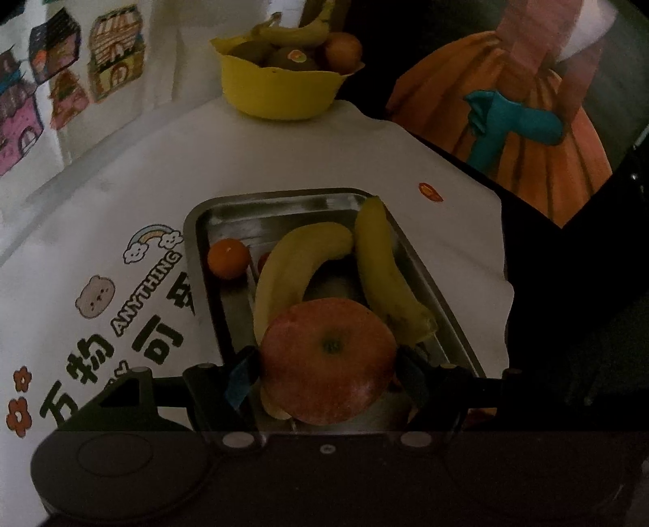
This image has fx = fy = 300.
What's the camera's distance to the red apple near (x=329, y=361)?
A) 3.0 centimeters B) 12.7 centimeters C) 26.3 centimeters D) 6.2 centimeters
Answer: B)
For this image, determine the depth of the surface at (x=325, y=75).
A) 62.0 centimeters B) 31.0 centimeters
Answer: B)
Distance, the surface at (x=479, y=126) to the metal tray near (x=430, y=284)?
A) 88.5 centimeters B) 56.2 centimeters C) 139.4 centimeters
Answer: B)
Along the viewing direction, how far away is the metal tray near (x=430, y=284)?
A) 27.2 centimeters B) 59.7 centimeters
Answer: A)
